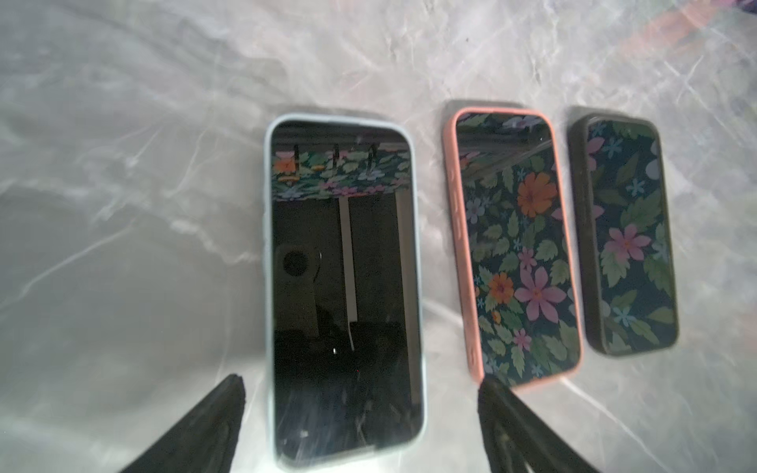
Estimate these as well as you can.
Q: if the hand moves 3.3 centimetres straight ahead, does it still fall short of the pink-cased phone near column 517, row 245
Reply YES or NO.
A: YES.
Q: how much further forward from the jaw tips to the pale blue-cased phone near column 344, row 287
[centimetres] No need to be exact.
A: Around 5 centimetres to go.
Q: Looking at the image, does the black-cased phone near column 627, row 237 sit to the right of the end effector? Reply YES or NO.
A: YES.
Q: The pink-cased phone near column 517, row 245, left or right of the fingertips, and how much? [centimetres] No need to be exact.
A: Roughly 9 centimetres to the right for the pink-cased phone near column 517, row 245.
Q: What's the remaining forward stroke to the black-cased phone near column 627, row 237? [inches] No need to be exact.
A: The black-cased phone near column 627, row 237: 4 inches.
